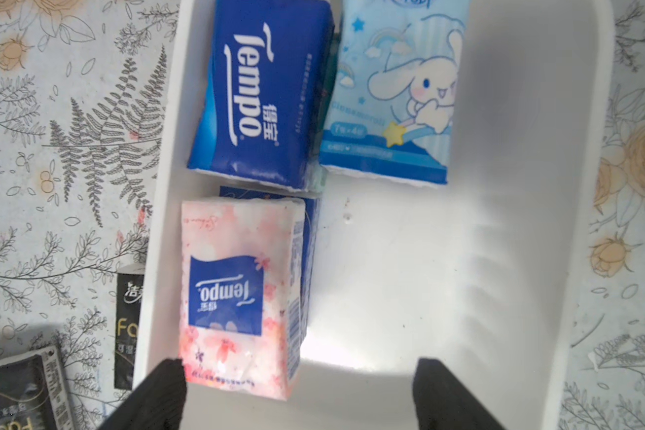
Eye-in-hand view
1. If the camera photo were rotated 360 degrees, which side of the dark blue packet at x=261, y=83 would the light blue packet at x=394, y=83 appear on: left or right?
Right.
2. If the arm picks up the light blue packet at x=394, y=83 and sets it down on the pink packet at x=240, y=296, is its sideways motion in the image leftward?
Yes.
